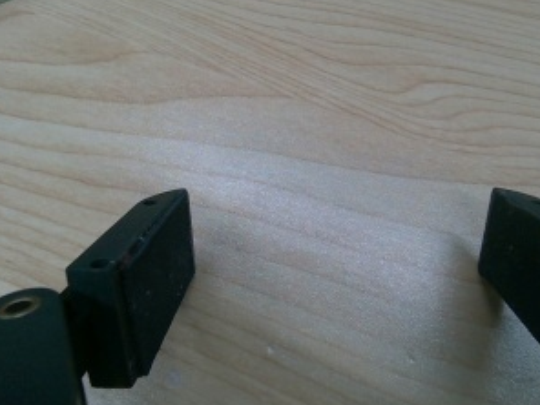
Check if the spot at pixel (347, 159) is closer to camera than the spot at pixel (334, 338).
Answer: nope
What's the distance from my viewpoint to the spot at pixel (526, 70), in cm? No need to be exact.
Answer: 13 centimeters or so.
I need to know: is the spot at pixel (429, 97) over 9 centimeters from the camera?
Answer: yep
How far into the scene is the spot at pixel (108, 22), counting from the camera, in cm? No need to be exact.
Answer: About 15 centimeters from the camera.
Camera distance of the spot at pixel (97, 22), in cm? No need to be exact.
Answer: It's about 15 centimeters away.
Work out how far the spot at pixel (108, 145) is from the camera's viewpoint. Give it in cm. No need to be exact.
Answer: 13 centimeters.
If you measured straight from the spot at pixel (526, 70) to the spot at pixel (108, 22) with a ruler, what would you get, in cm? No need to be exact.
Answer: 15 centimeters or so.
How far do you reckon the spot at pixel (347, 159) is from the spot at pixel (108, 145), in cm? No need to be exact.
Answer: Approximately 7 centimeters.
